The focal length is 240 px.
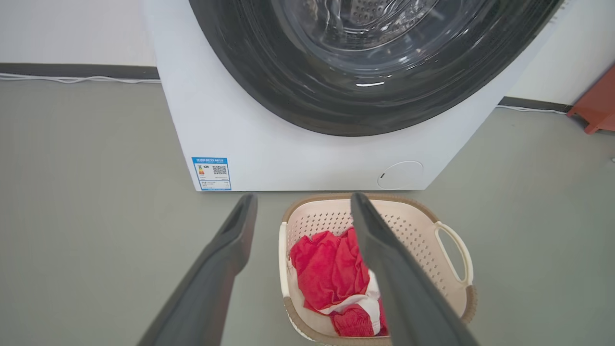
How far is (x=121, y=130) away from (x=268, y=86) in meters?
0.61

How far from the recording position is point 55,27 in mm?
785

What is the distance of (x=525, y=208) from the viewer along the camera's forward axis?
67.9 centimetres

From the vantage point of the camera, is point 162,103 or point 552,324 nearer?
point 552,324

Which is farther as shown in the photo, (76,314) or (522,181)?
(522,181)

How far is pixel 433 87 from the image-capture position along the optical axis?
379 mm

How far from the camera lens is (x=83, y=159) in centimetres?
61.0

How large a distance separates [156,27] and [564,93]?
1.70 m

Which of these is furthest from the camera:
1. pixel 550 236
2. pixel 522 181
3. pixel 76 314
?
pixel 522 181

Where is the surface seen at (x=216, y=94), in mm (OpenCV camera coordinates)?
(-139, -114, 370)

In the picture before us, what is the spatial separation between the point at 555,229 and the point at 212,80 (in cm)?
96.5

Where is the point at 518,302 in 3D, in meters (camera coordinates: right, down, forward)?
(0.467, 0.298, 0.486)

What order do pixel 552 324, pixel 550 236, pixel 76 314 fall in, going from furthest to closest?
1. pixel 550 236
2. pixel 552 324
3. pixel 76 314

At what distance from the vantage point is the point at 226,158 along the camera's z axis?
48.2 cm

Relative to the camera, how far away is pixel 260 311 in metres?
0.43

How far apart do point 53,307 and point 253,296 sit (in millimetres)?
355

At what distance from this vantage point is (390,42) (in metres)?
0.37

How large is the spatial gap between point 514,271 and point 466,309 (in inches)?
12.91

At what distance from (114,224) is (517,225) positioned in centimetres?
102.3

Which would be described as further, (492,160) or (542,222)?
(492,160)

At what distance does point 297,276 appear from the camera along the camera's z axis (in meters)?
0.46

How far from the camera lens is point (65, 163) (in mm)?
594

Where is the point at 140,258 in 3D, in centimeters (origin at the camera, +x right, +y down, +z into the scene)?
(-33.1, 18.5, 46.6)
